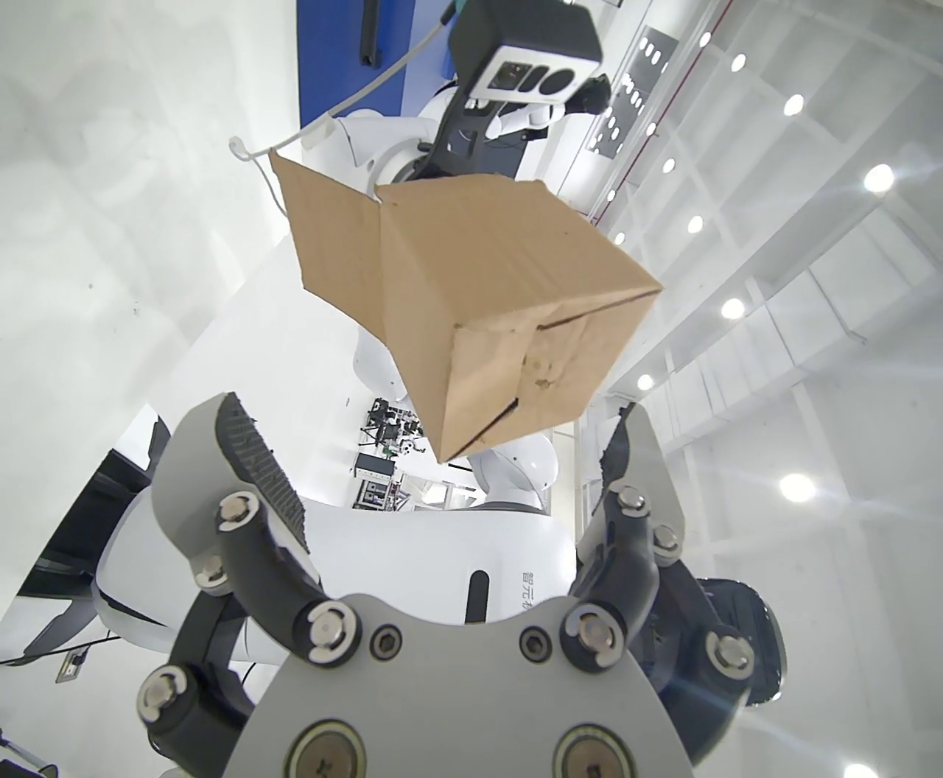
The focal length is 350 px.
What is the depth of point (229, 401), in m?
0.098
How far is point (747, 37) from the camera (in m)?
4.249
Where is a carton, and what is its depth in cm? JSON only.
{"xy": [486, 310], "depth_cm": 10.9}
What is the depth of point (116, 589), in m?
0.386
